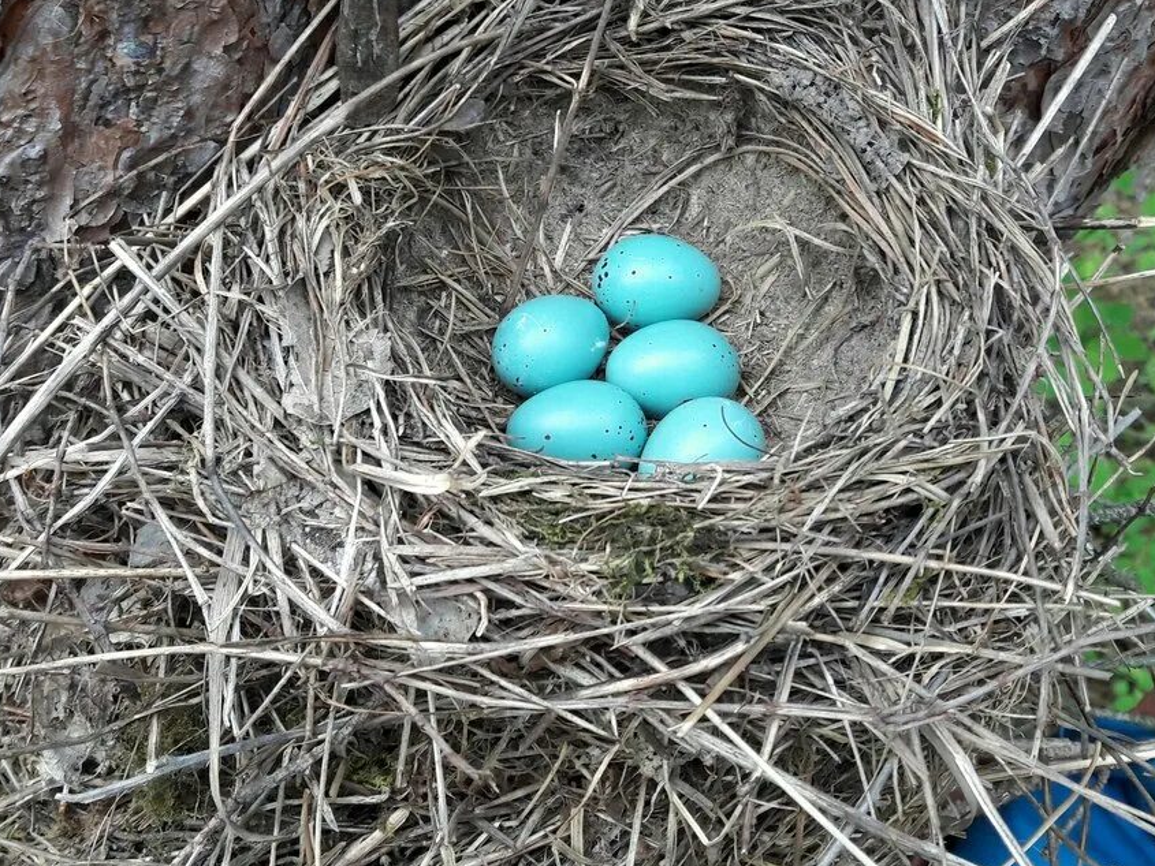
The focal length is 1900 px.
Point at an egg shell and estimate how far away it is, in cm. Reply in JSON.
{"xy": [578, 422], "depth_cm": 36.5}
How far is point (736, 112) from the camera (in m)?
0.39
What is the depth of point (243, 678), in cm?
30.0
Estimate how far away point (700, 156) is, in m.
0.40
